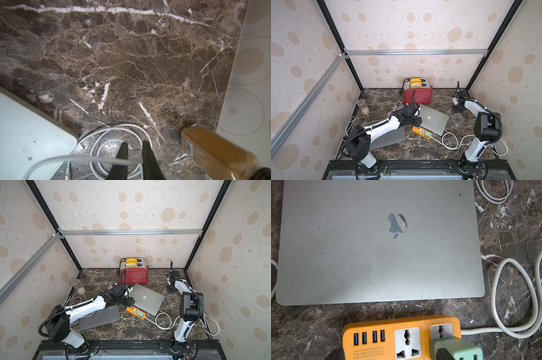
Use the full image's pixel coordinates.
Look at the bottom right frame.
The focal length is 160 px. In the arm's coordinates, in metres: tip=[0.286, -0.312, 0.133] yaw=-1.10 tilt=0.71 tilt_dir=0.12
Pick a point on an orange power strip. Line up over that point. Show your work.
Orange power strip: at (385, 325)
Going straight down, the gripper lands at: (366, 331)
Gap right in the image ≈ 0.023 m
Gap up in the image ≈ 0.004 m
Image right, in the arm's axes = (cos(yaw), sin(yaw)) = (cos(-1.10), sin(-1.10)) = (0.454, -0.891)
Image up, in the arm's axes = (-sin(yaw), cos(yaw)) = (0.891, 0.454)
Move = gap right × image right + gap up × image up = 0.023 × (0.454, -0.891) + 0.004 × (0.891, 0.454) = (0.014, -0.019) m
Target = tip + move = (0.286, -0.312) + (0.014, -0.019) = (0.300, -0.331) m
Distance to move = √(0.014² + (-0.019)²) = 0.024 m
Lined up before the move (within 0.02 m)? 0.024 ≥ 0.02, so no
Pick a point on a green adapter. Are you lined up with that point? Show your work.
Green adapter: at (464, 356)
Going straight down, the gripper lands at: (366, 331)
Gap right in the image ≈ 0.096 m
Gap up in the image ≈ -0.022 m
Image right, in the arm's axes = (cos(yaw), sin(yaw)) = (cos(-1.10), sin(-1.10)) = (0.454, -0.891)
Image up, in the arm's axes = (-sin(yaw), cos(yaw)) = (0.891, 0.454)
Move = gap right × image right + gap up × image up = 0.096 × (0.454, -0.891) + (-0.022) × (0.891, 0.454) = (0.024, -0.096) m
Target = tip + move = (0.286, -0.312) + (0.024, -0.096) = (0.310, -0.408) m
Distance to move = √(0.024² + (-0.096)²) = 0.099 m
Lined up (within 0.02 m)? 0.099 ≥ 0.02, so no
